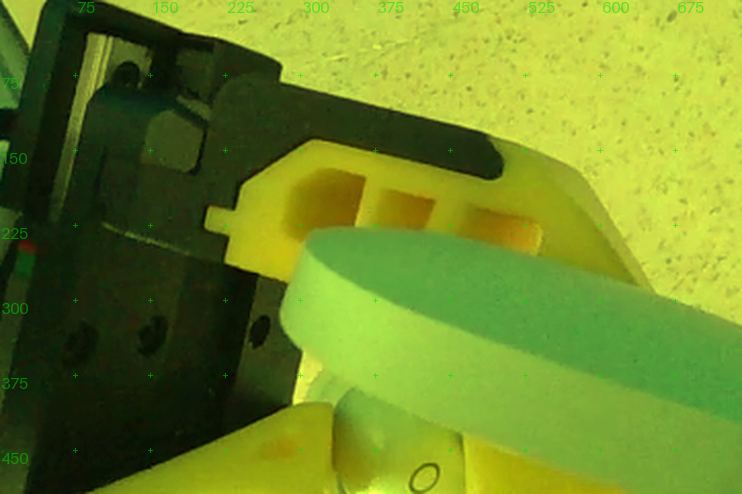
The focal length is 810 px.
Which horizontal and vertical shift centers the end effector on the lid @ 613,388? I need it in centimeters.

right: 1.6, up: 2.9

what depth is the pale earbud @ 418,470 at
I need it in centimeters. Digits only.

8.7

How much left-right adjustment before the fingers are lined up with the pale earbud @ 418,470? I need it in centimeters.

right: 0.2

